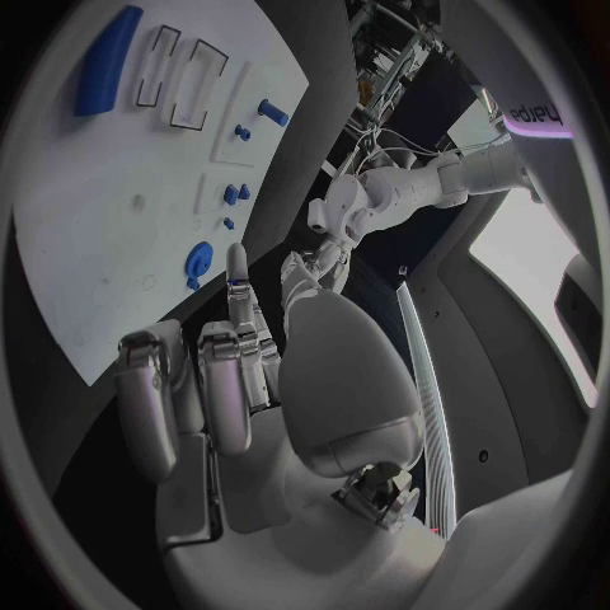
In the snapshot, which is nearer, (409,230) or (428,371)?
(428,371)

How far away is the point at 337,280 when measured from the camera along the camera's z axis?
0.363 metres

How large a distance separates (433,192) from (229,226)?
0.458 m

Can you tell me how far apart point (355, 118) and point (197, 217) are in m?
1.420

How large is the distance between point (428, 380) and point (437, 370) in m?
0.160

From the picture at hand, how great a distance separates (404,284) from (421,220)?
92.6 cm

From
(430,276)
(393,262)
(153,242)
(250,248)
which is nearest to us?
(153,242)

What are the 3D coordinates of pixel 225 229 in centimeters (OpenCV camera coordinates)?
(-14.9, -12.1, 31.2)

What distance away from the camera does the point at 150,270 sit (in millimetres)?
181

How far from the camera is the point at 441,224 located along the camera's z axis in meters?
2.084

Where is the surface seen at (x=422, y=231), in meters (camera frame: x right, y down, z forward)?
(1.990, -0.956, 2.292)

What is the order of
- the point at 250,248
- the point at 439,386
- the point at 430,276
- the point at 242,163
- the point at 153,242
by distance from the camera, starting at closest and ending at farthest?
the point at 153,242 → the point at 242,163 → the point at 250,248 → the point at 439,386 → the point at 430,276

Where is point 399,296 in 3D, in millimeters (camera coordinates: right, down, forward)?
(1703, -115, 2664)

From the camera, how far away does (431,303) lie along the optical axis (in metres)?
1.901

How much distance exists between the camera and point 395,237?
8.367 ft

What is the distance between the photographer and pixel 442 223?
6.783 ft

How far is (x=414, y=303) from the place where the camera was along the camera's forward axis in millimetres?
2256

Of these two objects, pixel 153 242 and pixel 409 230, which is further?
pixel 409 230

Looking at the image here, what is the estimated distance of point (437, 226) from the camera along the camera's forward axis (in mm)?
2131

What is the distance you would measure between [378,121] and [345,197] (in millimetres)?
913

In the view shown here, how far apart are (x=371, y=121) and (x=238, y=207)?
3.275 feet

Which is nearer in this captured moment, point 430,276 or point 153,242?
point 153,242

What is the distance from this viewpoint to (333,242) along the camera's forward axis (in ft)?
1.115
